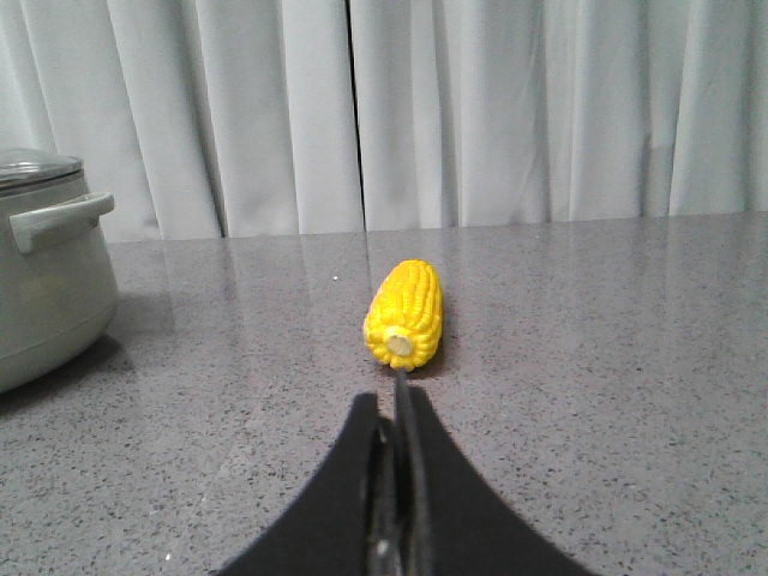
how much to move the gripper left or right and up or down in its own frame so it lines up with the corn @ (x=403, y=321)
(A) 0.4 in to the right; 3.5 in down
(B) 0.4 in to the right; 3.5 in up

A

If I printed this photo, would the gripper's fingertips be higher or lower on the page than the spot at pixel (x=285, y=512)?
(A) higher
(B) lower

A

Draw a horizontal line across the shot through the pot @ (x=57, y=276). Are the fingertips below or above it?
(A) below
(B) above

A

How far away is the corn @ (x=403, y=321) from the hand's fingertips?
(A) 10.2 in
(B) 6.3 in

A

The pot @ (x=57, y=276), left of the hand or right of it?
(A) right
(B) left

B

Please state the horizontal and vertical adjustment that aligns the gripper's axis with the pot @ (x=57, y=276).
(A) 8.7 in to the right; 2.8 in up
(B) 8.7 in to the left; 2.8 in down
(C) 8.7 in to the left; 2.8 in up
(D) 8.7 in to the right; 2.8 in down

B

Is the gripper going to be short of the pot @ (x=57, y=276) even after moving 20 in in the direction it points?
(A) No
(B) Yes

A

